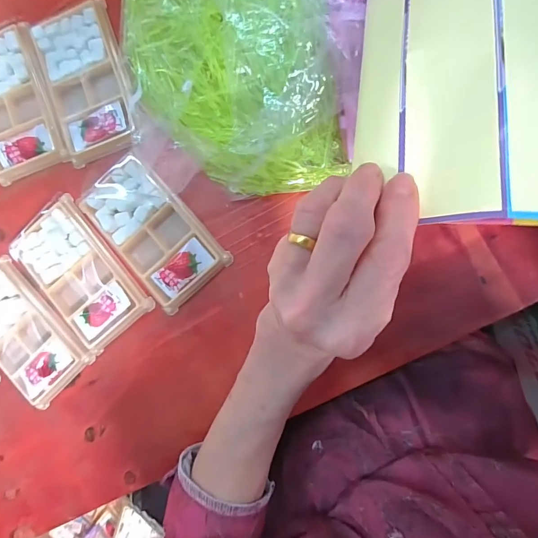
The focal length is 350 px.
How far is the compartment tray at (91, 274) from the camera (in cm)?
33.4
